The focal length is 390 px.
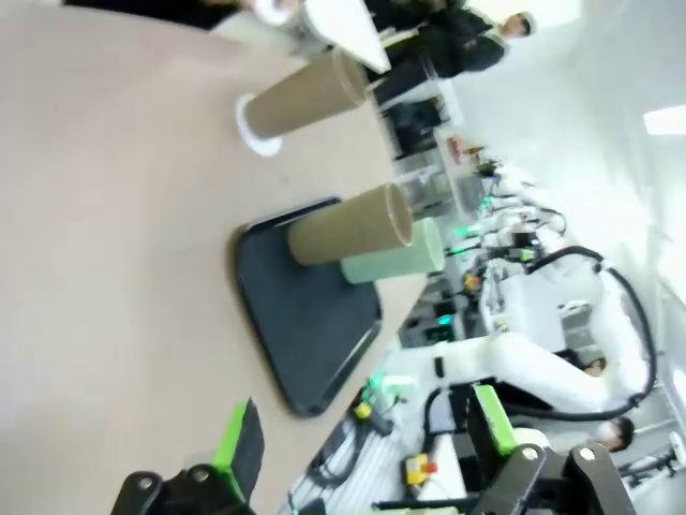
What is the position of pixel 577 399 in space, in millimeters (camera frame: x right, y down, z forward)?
(567, 328, 787)

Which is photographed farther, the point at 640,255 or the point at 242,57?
the point at 640,255

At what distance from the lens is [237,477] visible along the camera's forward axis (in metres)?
0.092

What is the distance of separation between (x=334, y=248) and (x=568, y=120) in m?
5.057

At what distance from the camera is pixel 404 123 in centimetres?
297.6

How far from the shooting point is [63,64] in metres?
0.266

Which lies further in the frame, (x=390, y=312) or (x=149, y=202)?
(x=390, y=312)

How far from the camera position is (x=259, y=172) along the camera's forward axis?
516 millimetres

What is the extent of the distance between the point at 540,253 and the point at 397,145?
235.7cm

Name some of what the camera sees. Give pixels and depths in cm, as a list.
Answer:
- white lacy paper coaster (259,141): 52.8 cm

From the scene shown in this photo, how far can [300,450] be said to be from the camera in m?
0.455

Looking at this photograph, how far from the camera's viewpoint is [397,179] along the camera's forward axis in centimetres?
106.0

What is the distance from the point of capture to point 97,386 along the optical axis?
0.842 feet

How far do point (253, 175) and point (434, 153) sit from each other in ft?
10.358

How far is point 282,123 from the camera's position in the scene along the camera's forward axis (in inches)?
19.60

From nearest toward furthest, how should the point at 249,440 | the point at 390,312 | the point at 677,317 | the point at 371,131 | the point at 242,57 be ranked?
the point at 249,440
the point at 242,57
the point at 390,312
the point at 371,131
the point at 677,317

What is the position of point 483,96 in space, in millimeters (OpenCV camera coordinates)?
(1858, -2203, 4584)

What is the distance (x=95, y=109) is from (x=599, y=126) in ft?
16.773
